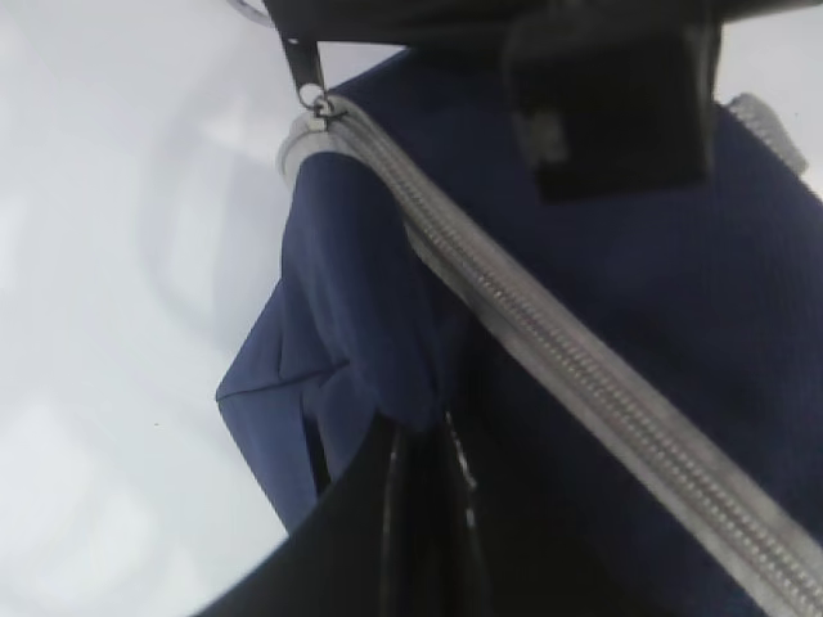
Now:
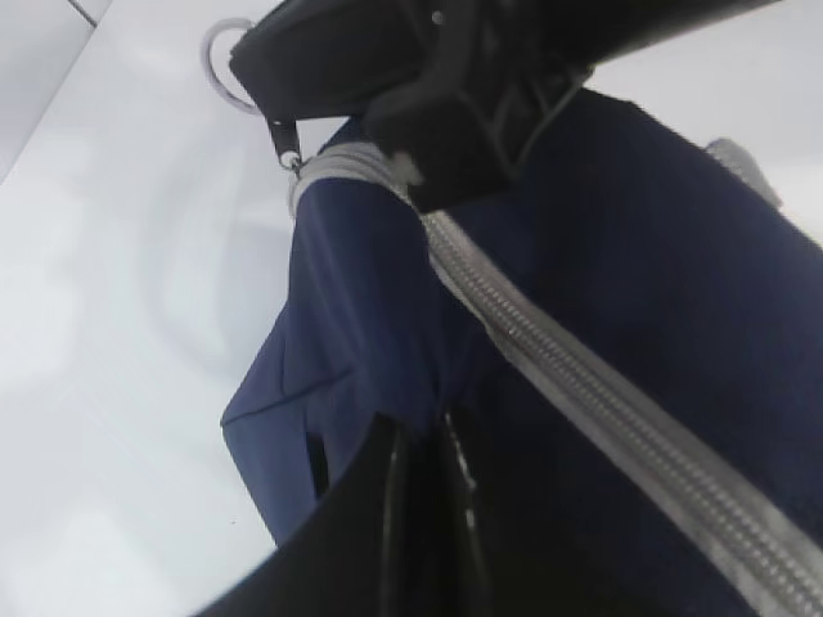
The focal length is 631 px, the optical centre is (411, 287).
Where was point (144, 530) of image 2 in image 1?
[68, 410]
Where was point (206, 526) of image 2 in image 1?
[134, 414]
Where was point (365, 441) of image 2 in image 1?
on the gripper
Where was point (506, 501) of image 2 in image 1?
on the gripper
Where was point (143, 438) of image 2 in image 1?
[77, 319]
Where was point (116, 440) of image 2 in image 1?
[48, 316]
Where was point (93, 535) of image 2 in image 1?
[13, 408]
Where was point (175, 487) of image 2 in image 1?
[106, 372]
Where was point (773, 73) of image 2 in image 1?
[768, 54]
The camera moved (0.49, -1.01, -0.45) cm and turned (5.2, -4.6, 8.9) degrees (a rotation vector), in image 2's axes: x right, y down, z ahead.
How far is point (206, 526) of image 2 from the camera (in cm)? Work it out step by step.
Same point in image 1: (134, 414)
Lens distortion: small
Corrected for the turn = (134, 414) rotated by (-5.2, 4.6, -8.9) degrees = (213, 508)
Parallax in y = 508 − 526 = -18 px
Pixels from centre = 508 − 287 = 221 px
Depth = (focal length × move down − pixels from centre × move ahead) ÷ parallax = (631 × (-1.01) − 221 × (-0.45)) ÷ (-18) = (-637.31 − (-99.45)) ÷ (-18) = -537.86 ÷ (-18) = 29.9 cm
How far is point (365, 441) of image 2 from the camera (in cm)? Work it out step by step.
Same point in image 1: it moves with the camera, so can't triangulate
Depth by eye ≈ 10.3 cm
